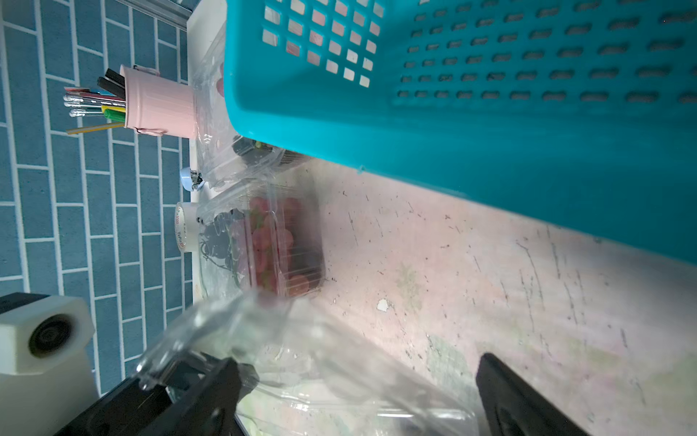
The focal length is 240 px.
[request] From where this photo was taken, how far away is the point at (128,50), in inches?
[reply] Maybe 20.4 in.
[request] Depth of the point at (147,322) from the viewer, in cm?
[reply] 60.1 cm, roughly.
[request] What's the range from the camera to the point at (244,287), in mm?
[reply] Maybe 224 mm.
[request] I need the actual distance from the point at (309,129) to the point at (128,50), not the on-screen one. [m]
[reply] It comes to 0.696 m.
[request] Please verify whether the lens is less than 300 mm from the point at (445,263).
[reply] Yes.
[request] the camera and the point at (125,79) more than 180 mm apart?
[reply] Yes.
